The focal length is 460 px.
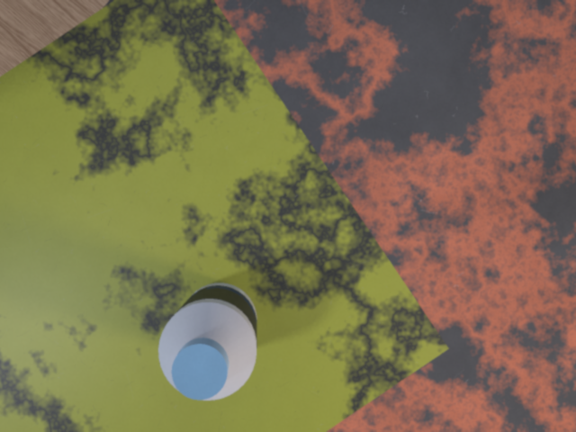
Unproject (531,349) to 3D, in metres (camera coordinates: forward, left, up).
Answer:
(0.386, -0.197, -0.108)

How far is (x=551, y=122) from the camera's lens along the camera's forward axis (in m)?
0.39

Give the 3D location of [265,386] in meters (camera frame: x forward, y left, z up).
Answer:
(0.371, 0.018, -0.138)

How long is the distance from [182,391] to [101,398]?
16.2 cm

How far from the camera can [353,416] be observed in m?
0.38

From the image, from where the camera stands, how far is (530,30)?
1.274ft

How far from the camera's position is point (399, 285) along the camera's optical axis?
37.9cm

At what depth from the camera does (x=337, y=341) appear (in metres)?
0.38

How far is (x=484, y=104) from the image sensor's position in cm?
38.5

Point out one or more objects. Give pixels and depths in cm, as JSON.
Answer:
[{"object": "bottle", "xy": [211, 343], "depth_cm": 24.9}]

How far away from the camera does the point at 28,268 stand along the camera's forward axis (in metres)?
0.36

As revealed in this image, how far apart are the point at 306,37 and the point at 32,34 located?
1138mm

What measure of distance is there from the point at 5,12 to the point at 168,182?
46.68 inches

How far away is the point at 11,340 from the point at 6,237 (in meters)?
0.08

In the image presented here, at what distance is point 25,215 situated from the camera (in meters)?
0.36
